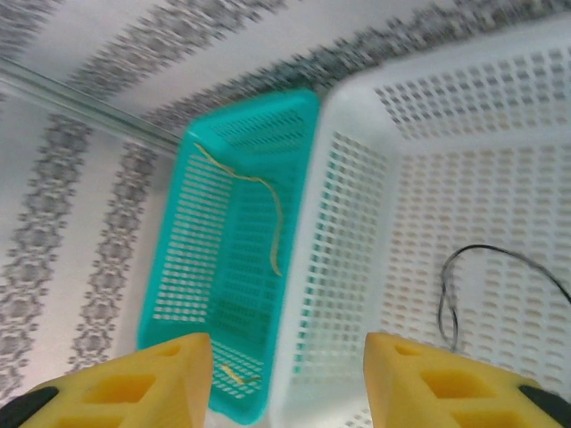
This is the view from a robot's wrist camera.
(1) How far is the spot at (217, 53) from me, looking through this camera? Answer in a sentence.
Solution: By my estimate, the spot at (217, 53) is 43.0 centimeters from the camera.
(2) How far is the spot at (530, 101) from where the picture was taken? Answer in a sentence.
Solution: From the viewpoint of this photo, the spot at (530, 101) is 28.8 centimeters away.
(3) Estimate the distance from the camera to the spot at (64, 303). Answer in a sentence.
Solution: From the lens, the spot at (64, 303) is about 62.8 centimeters away.
